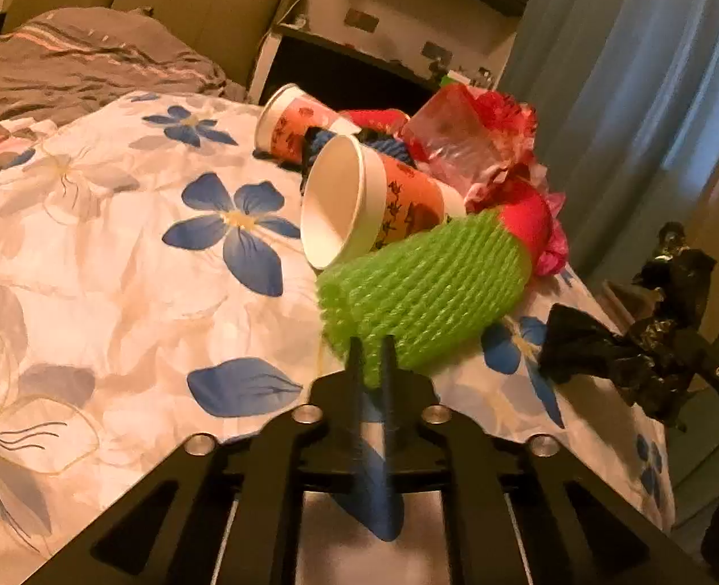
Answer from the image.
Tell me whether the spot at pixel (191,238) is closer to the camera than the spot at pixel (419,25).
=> yes
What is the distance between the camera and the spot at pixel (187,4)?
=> 39.9 in
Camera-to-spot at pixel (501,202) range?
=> 9.2 in
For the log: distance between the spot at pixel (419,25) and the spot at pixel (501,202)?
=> 72.6 in
